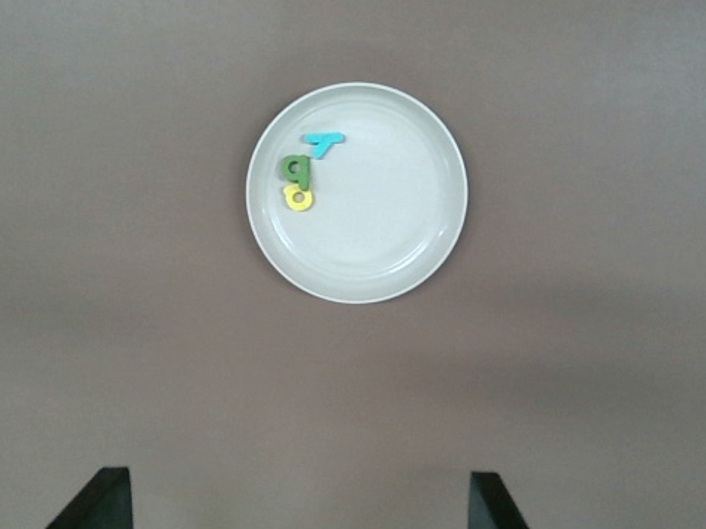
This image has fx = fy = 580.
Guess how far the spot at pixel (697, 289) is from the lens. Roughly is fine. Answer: Depth: 0.56 metres.
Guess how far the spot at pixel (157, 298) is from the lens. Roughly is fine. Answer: Depth: 0.57 metres.
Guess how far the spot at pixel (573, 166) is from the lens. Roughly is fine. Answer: Depth: 0.53 metres.
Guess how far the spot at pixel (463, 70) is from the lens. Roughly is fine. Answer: Depth: 0.51 metres.
